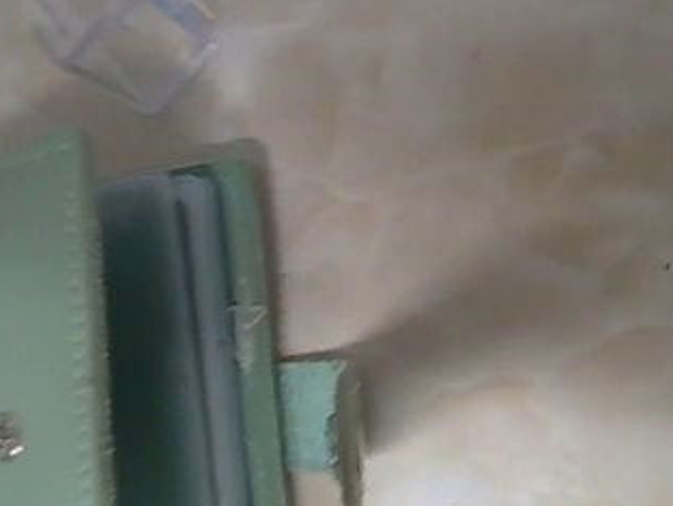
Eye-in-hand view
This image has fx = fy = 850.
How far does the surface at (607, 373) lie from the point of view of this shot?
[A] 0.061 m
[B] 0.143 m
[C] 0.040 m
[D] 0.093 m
[B]
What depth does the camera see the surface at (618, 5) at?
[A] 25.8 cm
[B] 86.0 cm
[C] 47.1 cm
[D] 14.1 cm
[D]
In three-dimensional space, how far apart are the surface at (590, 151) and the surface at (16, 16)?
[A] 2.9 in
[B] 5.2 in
[B]
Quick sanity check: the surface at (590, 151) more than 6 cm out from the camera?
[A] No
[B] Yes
[B]
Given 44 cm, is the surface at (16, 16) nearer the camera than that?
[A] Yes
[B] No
[A]
